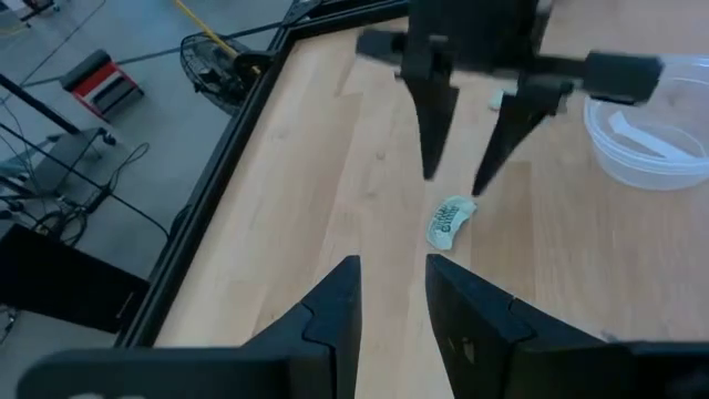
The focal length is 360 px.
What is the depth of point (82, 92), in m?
2.630
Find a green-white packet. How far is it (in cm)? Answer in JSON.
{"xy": [450, 222], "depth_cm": 31.7}
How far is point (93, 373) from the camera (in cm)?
3.6
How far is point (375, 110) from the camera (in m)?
0.436
